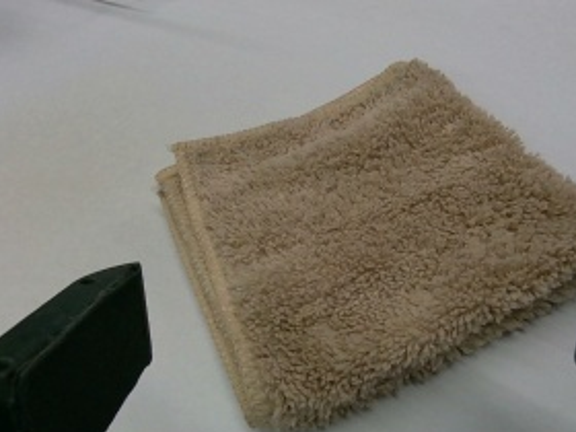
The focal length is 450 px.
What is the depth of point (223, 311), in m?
0.144
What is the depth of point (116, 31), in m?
0.334
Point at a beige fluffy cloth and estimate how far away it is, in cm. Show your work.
Location: (383, 235)
Edges: (202, 303), (551, 167)
Span in the image = sqrt((551 - 202)**2 + (303 - 167)**2) = 375 px
Real span ~ 13.1 cm
Distance = focal length * real span / span in the image = 450 * 13.1 / 375 = 15.7 cm
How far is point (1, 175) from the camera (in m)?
0.246
